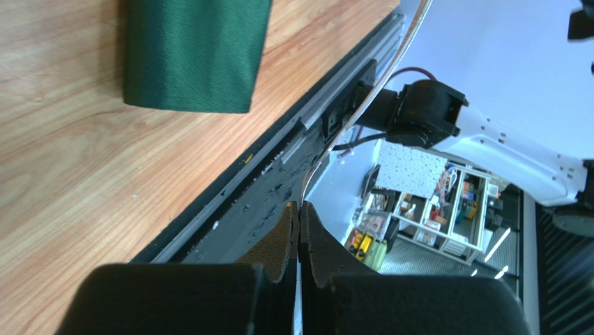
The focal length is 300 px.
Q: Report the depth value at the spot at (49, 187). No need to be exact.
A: Around 5 inches.
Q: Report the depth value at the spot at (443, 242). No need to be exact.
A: Around 158 inches.
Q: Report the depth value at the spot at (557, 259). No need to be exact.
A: Around 140 inches.
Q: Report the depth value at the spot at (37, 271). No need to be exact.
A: Around 5 inches.
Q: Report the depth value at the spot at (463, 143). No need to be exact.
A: Around 16 inches.
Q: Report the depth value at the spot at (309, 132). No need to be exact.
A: Around 15 inches.
